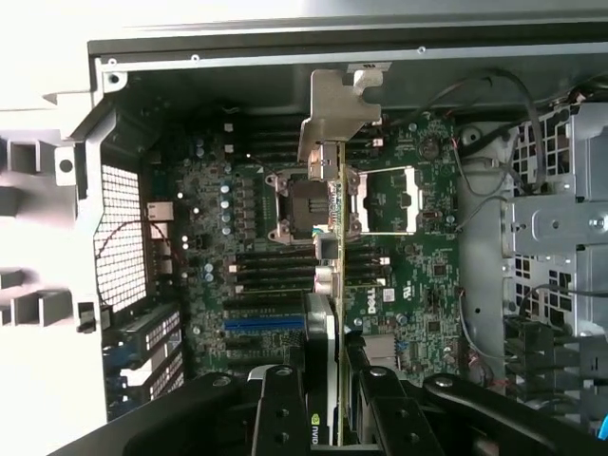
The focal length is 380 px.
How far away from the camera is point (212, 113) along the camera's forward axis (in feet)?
1.177

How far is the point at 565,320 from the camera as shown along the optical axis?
322 millimetres

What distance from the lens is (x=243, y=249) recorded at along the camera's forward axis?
0.379 meters

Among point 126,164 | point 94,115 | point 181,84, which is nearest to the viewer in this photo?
point 94,115

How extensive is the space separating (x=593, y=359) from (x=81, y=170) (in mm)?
421

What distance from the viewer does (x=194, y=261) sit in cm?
37.4

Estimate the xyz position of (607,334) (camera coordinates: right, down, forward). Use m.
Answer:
(0.248, 0.083, 0.302)

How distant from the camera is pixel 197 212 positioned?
36.5 centimetres

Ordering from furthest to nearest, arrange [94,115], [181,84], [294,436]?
[181,84]
[94,115]
[294,436]

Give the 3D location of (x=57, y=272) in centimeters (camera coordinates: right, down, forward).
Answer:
(-25.8, 4.1, 38.9)

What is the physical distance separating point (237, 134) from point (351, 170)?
0.118 metres

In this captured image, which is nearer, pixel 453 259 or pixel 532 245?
pixel 532 245

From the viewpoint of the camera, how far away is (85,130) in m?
0.234

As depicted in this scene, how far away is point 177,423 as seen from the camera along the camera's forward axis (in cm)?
8.4

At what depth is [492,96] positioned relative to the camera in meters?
0.339

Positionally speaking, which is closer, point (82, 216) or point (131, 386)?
point (82, 216)

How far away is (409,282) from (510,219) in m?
0.117

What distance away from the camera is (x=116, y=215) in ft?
0.961

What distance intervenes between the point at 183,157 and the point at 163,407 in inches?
12.63

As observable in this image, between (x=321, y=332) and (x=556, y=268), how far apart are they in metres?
0.288

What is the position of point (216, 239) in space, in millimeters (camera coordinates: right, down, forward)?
(-88, 7, 378)

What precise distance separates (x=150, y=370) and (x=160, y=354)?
2.2 centimetres

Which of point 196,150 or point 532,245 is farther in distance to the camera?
point 196,150
